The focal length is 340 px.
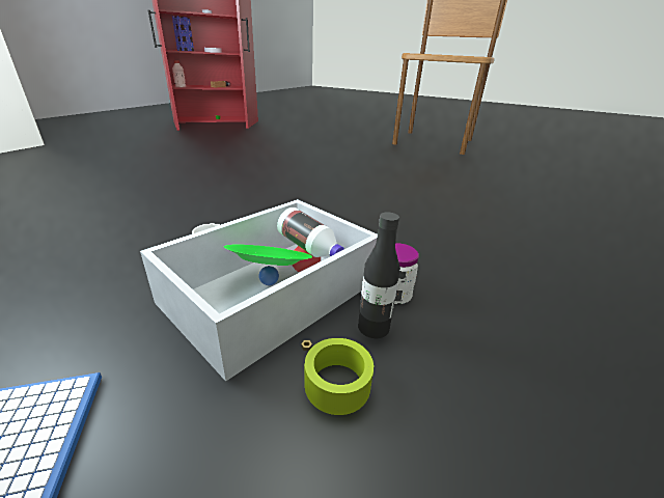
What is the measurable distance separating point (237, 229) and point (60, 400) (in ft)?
1.33

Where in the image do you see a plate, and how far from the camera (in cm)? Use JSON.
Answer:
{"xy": [269, 253], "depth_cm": 73.0}

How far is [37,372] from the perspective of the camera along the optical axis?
0.52 m

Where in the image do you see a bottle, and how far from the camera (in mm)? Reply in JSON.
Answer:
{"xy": [380, 280], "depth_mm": 551}

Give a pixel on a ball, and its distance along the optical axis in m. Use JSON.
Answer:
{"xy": [269, 275], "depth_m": 0.709}

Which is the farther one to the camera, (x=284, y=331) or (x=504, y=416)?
(x=284, y=331)

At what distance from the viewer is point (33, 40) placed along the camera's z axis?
201.7cm

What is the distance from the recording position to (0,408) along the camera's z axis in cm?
45.1

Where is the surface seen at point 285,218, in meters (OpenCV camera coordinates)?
(-0.099, -0.066, 0.727)

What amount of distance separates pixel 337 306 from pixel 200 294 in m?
0.28

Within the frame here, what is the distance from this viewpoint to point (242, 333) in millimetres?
509

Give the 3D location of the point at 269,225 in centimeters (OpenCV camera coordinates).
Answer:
(-14.9, -5.5, 80.1)

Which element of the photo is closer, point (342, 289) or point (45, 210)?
point (342, 289)

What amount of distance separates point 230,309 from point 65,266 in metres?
0.54

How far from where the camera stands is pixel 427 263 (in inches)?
33.45

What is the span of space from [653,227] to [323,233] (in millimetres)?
1144

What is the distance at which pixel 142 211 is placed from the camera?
40.80 inches

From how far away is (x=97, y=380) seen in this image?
50.0 cm

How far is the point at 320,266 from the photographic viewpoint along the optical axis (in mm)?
597
